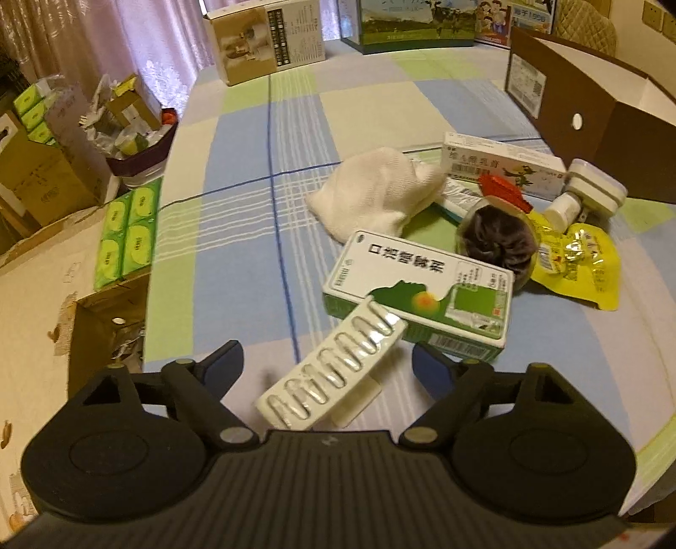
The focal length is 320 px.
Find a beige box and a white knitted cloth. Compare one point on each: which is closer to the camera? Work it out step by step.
Beige box: pixel (257, 39), depth: about 39.6 cm
White knitted cloth: pixel (376, 189), depth: about 22.0 cm
Comparison: 22.0 < 39.6
Closer to the camera: white knitted cloth
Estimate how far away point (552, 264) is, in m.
0.20
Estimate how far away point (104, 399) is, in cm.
7.0
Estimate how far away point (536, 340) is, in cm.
18.2
